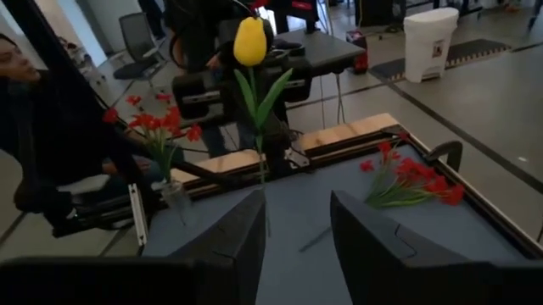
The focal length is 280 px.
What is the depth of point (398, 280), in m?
0.059
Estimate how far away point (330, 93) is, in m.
3.004
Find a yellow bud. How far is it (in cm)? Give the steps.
Position in the image: (249, 42)
Edge pixels: (250, 17), (250, 66)
Size in pixels = 66 − 17 = 49 px
Actual size ≈ 5.2 cm
Distance from the camera = focal length × actual size ÷ size in pixels = 280 × 5.2 ÷ 49 = 29.7 cm
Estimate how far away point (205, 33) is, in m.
0.379
